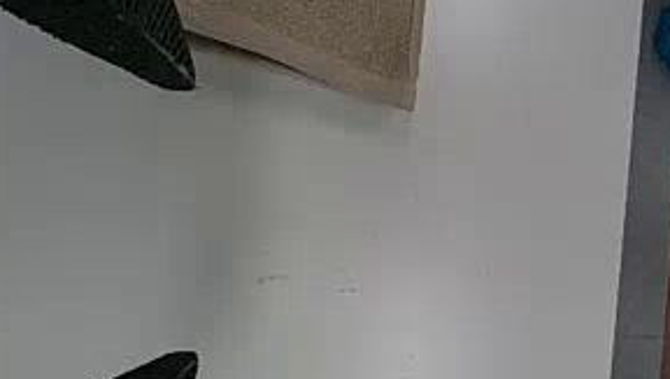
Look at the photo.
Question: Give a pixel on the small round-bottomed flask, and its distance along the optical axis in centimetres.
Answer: No small round-bottomed flask in this image.

Question: what is distance of the point at 70,10 to the camera
Answer in centimetres. Digits only.
Answer: 14.0

Question: Can the camera see the towel right now? Yes or no?
Answer: Yes.

